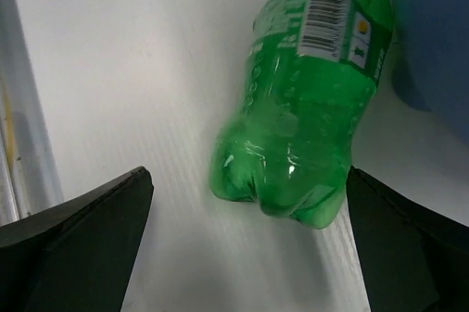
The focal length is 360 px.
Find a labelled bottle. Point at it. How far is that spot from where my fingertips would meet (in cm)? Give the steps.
Where the fingertips would meet: at (248, 177), depth ≈ 14.9 cm
Labelled bottle: at (283, 154), depth ≈ 13.6 cm
Forward = object depth - fingertip depth = 13.6 - 14.9 = -1.3 cm
Right of the fingertips ≈ 1.4 cm
Down from the fingertips ≈ -1.0 cm
Distance = √(forward² + right² + down²) = √((-1.3)² + 1.4² + (-1.0)²) = 2.2 cm
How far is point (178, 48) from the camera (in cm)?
20.1
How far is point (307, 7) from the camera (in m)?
0.14
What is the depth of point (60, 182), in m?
0.19
